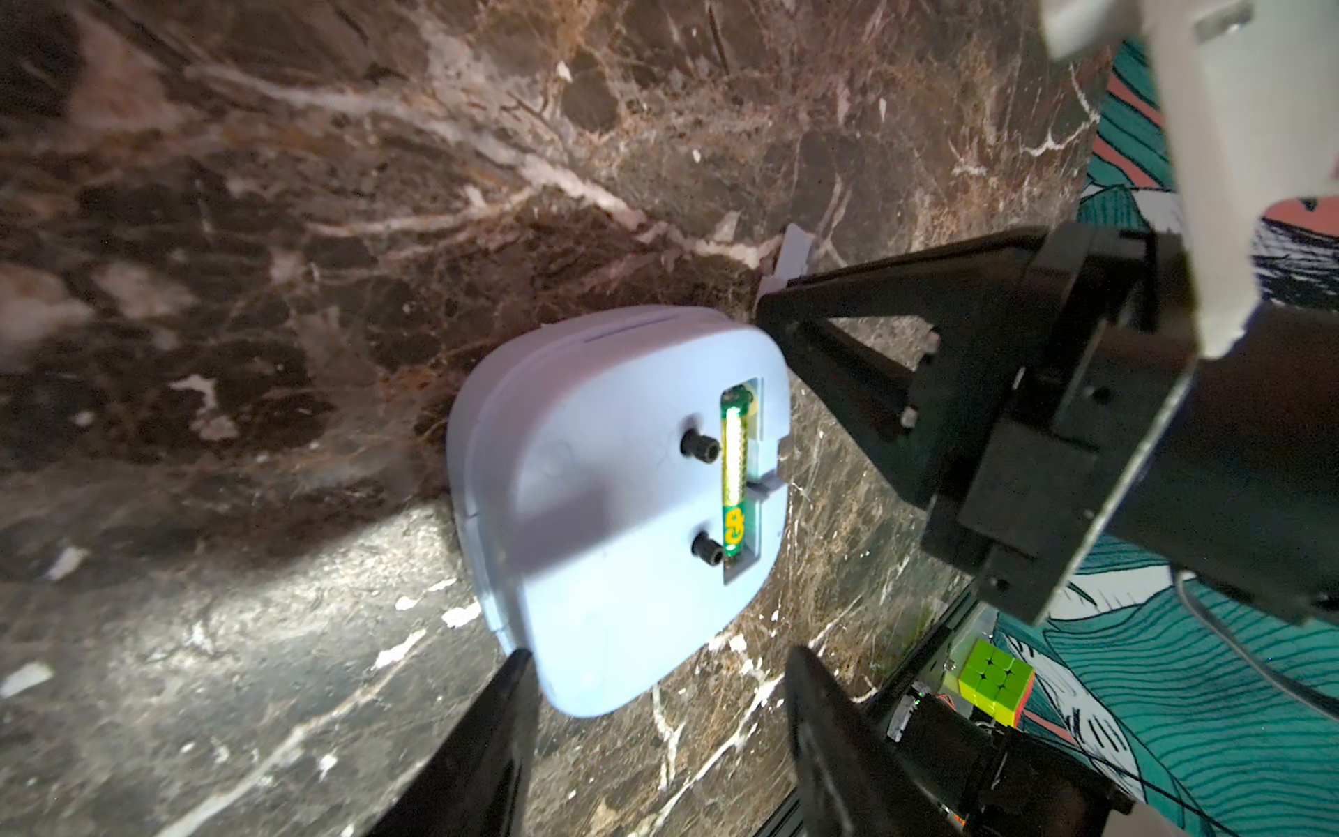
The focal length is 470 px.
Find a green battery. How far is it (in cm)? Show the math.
Position in the image: (736, 399)
Edges: (728, 563), (737, 386)
Span in the image = √((737 − 728)² + (563 − 386)²) = 177 px
Real span ≈ 5.1 cm
Distance = focal length × real span ÷ span in the image = 470 × 5.1 ÷ 177 = 13.5 cm
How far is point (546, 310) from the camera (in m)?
0.125
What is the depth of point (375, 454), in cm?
10.8
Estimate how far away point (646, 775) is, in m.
0.206
